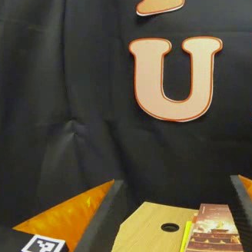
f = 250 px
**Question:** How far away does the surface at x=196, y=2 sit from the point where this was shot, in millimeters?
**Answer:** Roughly 676 mm.

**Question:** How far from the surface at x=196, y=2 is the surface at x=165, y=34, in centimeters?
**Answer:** Roughly 16.3 cm.

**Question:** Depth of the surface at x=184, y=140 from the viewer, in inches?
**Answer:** Roughly 31.2 in.

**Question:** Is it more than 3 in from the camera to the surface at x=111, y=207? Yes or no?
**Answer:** Yes.

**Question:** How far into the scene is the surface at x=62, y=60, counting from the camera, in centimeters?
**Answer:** Approximately 90.8 cm.

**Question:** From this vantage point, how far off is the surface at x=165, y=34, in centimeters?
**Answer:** It's 74.8 cm away.

